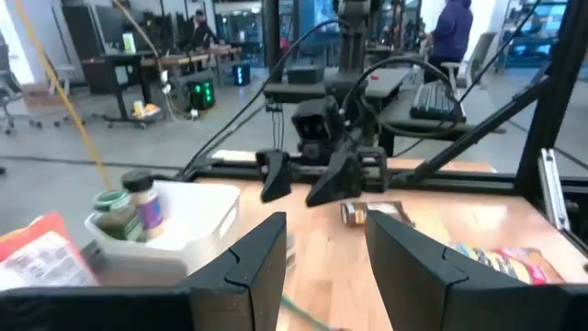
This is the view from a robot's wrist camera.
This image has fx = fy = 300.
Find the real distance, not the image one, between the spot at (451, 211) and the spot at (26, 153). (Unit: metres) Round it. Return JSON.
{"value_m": 4.18}

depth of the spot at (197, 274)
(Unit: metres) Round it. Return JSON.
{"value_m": 0.06}

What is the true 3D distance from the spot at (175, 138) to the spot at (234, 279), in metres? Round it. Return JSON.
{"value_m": 3.77}

